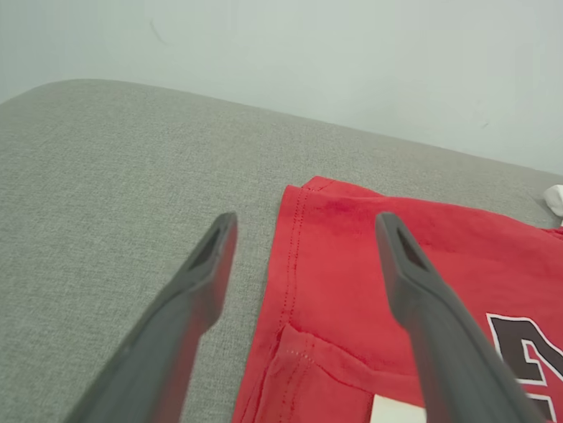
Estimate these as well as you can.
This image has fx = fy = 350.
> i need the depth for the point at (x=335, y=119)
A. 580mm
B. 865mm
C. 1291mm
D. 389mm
A
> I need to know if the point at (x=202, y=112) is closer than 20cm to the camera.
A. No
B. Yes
A
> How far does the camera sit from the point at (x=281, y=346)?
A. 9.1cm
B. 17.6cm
B
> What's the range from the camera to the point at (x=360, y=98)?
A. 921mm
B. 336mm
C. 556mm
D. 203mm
C
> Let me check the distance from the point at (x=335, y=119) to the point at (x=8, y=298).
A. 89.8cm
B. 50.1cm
B
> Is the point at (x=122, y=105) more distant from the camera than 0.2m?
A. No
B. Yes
B
